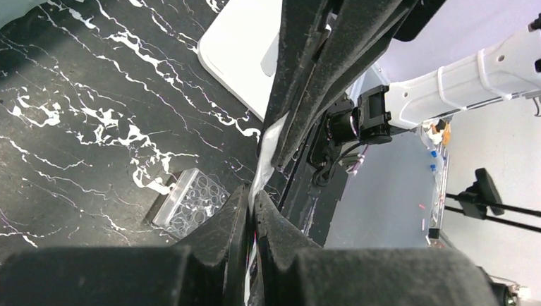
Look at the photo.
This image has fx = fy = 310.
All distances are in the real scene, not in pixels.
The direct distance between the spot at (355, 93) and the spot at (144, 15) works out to 468 mm.
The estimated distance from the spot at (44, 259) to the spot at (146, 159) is 345 mm.
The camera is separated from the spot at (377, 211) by 684 mm.
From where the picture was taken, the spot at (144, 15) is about 383 mm away.
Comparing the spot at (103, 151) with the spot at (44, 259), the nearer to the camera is the spot at (44, 259).
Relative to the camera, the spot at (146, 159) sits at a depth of 357 mm.
